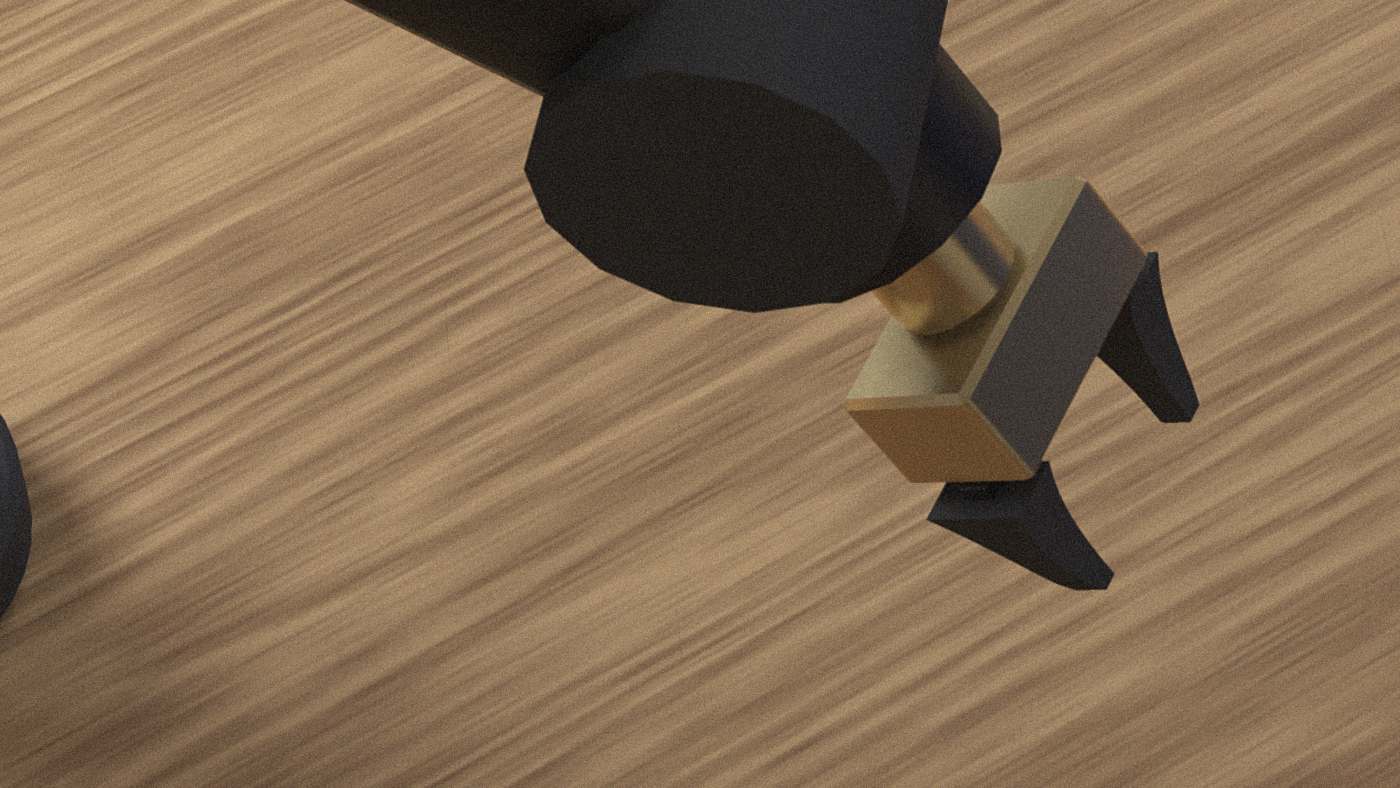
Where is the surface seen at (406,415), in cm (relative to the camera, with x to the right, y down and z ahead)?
(-10.8, 0.8, 150.3)

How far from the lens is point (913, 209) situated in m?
1.171

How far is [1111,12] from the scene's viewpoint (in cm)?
161.1

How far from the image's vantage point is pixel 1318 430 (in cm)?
149.8

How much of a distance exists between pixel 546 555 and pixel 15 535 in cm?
18.8

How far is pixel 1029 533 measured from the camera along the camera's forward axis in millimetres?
1231

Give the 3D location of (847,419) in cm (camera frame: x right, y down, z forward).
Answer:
(5.4, 0.9, 150.1)

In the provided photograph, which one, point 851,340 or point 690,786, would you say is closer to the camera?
point 690,786

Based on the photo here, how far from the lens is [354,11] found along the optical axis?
1.613 metres

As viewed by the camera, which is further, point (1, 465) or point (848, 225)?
point (1, 465)

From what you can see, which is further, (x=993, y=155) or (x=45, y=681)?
(x=45, y=681)

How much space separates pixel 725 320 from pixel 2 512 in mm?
278

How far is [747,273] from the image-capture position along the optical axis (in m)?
1.173

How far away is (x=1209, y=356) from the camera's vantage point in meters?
1.517

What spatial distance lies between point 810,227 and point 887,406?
0.091 metres

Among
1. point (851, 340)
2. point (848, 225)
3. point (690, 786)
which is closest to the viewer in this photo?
point (848, 225)

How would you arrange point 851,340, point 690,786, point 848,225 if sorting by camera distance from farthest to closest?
1. point 851,340
2. point 690,786
3. point 848,225

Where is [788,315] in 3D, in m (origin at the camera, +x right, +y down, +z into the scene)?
(0.033, -0.029, 1.528)

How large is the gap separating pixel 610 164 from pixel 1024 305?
0.146 metres

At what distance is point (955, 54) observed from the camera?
159.9 centimetres

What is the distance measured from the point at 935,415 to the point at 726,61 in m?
0.155

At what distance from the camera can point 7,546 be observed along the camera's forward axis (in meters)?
1.434

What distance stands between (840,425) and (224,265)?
242mm
